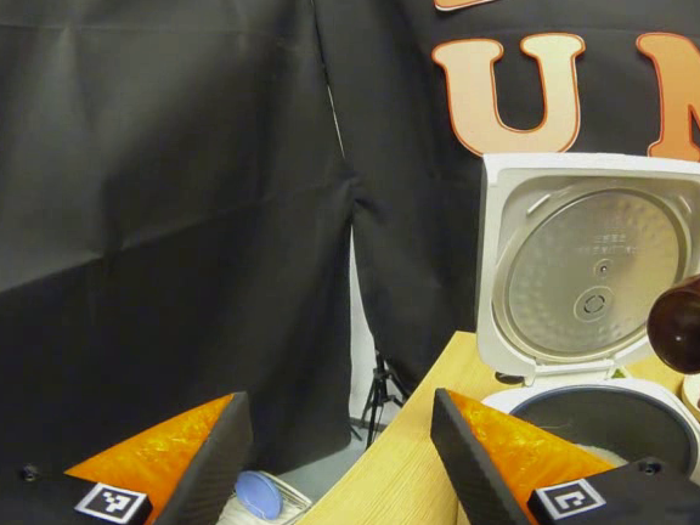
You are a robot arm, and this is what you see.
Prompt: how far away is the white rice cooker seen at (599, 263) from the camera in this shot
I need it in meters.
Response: 0.287

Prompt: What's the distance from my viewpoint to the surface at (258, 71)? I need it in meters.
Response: 0.670

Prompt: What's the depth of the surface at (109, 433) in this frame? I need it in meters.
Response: 0.502

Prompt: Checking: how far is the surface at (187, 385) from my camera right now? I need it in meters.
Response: 0.623

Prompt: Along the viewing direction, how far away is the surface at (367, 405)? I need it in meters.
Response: 1.214

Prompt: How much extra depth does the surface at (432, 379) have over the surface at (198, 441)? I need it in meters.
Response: 0.515

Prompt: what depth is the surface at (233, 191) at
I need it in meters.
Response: 0.670

